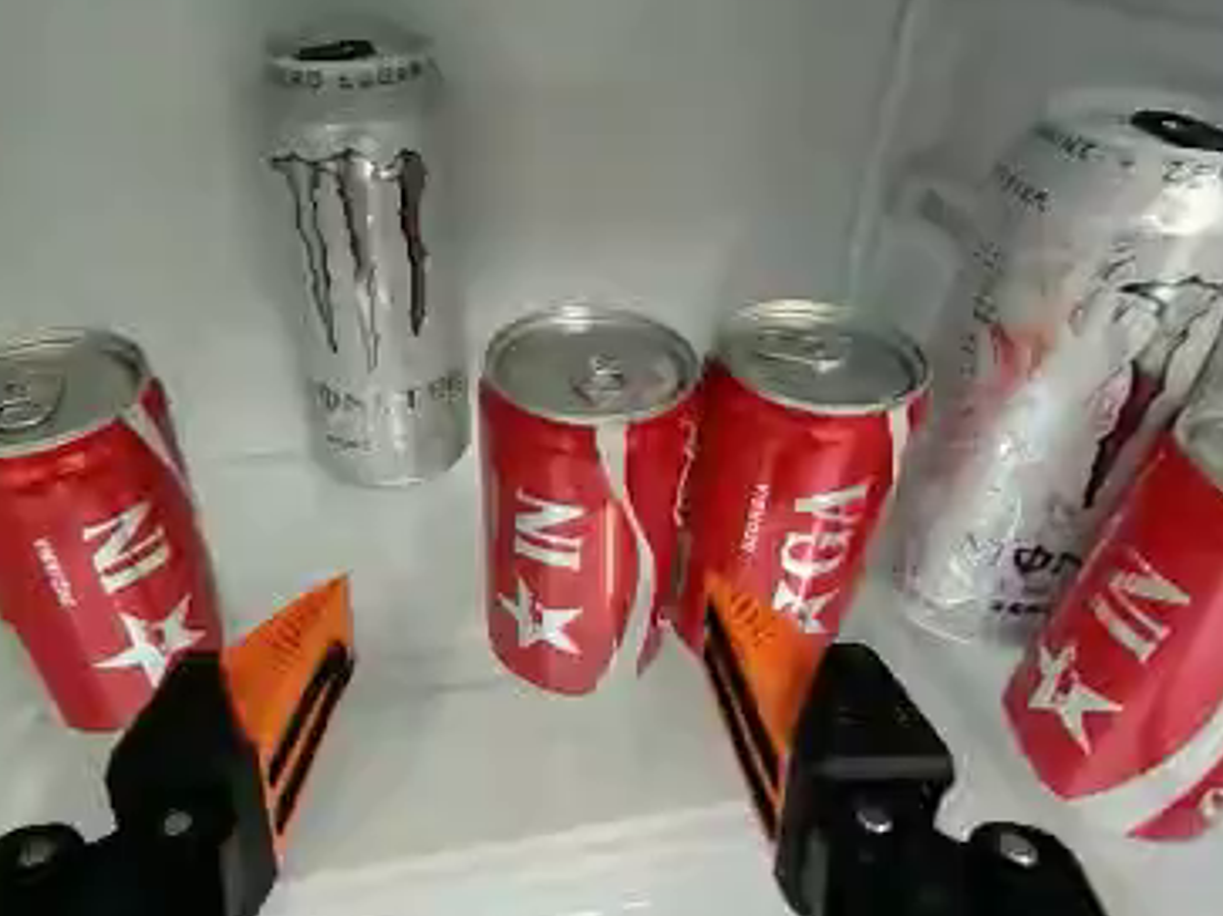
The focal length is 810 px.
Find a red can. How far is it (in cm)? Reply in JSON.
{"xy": [42, 449], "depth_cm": 17.7}
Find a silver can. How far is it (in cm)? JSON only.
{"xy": [1137, 227], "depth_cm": 17.5}
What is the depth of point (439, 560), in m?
0.292
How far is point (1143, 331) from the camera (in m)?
0.184
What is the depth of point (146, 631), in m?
0.212
